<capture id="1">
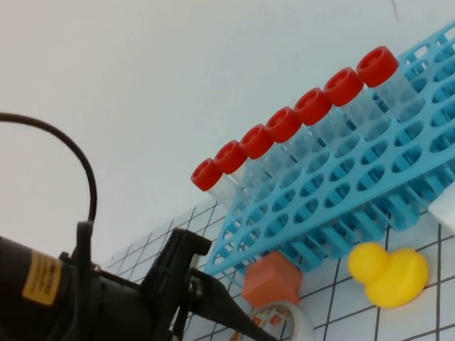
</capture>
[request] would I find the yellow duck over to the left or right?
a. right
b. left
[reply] a
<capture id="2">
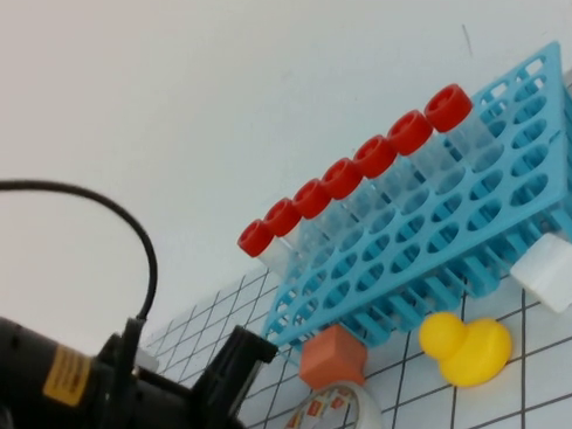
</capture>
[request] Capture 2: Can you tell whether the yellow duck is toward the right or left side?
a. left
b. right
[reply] b
